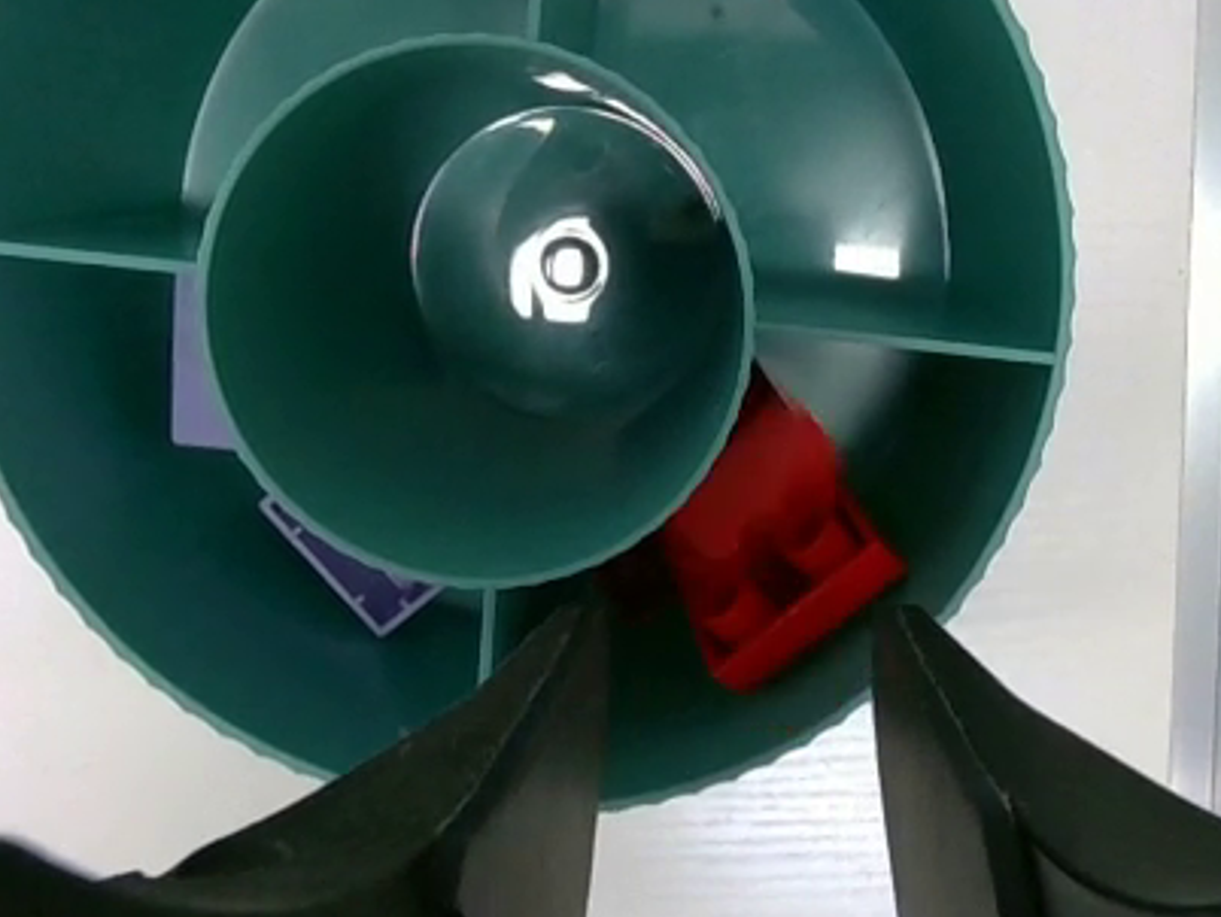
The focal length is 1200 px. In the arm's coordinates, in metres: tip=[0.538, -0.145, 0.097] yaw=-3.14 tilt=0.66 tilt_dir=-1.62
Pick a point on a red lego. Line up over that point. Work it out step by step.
Red lego: at (776, 554)
Spot straight below the gripper: (731, 545)
Error right in the picture ≈ 0.007 m
Error up in the picture ≈ -0.001 m
Picture right, in the arm's axes = (cos(yaw), sin(yaw)) = (cos(-3.14), sin(-3.14)) = (-1.000, -0.002)
Picture up, in the arm's axes = (-sin(yaw), cos(yaw)) = (0.002, -1.000)
Move = error right × picture right + error up × picture up = 0.007 × (-1.000, -0.002) + (-0.001) × (0.002, -1.000) = (-0.007, 0.001) m
Goal = tip + move = (0.538, -0.145) + (-0.007, 0.001) = (0.531, -0.144) m
Distance to move = √((-0.007)² + 0.001²) = 0.007 m
Lined up to begin with (within 0.02 m)? 0.007 < 0.02, so yes
